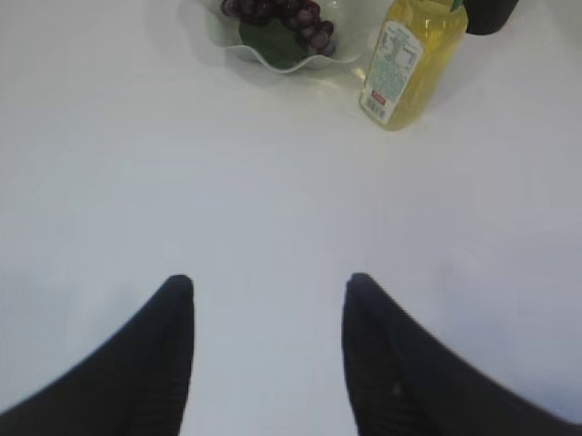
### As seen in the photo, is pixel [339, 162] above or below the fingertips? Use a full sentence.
In the photo, pixel [339, 162] is above the fingertips.

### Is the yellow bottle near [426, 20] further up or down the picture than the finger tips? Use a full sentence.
In the picture, the yellow bottle near [426, 20] appears further up.

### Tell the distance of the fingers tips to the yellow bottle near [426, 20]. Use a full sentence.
From the end effector fingertips to the yellow bottle near [426, 20] it is 13.7 in.

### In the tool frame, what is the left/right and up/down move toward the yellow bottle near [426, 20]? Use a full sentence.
In gripper coordinates, pointing the fingers straight at the yellow bottle near [426, 20] calls for a shift of 5.1 in right and 1.8 in up.

